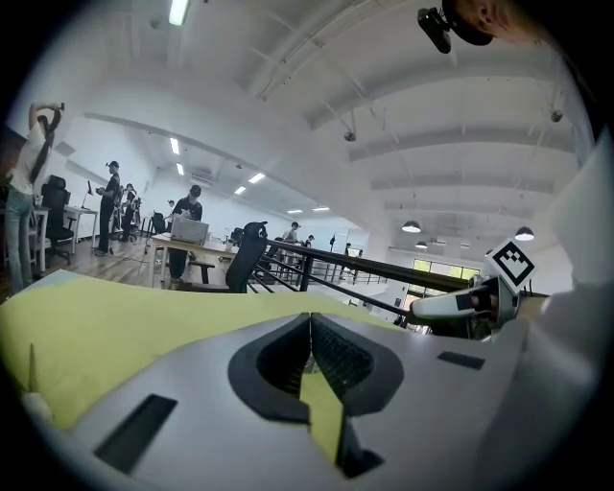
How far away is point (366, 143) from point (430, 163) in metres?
1.718

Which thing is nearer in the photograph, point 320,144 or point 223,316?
point 223,316

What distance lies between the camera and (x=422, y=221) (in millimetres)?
4862

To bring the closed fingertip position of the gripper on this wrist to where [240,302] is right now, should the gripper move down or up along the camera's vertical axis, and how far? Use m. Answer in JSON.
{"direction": "down", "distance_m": 0.159}

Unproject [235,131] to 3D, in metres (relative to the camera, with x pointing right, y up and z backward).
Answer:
(-1.126, 1.755, -1.790)

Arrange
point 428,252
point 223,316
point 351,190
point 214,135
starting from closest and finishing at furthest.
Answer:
point 223,316
point 214,135
point 351,190
point 428,252

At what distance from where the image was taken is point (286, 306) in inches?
21.77

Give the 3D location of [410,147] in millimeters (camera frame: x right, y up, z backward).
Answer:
(2174, 2064, -2361)

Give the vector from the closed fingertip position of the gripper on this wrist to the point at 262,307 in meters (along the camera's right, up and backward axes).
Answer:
(-0.173, -0.177, -0.380)

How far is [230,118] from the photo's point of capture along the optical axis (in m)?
1.678

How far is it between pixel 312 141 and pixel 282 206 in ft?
10.014

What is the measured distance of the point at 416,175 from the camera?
3.299m

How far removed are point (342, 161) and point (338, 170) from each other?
0.338m

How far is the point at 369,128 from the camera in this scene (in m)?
2.397

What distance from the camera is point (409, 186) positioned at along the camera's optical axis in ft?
11.659

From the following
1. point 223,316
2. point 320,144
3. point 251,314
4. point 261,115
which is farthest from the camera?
point 320,144

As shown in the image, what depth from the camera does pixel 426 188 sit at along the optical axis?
3.427 meters

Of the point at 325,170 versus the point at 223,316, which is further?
the point at 325,170

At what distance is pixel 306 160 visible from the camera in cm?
273.5

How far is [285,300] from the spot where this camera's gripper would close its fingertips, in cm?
54.6

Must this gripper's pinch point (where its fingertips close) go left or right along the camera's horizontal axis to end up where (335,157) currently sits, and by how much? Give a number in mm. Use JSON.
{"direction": "right", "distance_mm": 673}

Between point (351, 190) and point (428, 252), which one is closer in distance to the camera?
point (351, 190)

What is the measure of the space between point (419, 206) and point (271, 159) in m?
4.890

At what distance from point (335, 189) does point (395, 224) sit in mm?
4048

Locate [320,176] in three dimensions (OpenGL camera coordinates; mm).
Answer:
(293, 1501, -3055)

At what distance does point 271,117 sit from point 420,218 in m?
5.944

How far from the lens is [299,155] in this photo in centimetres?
261.4
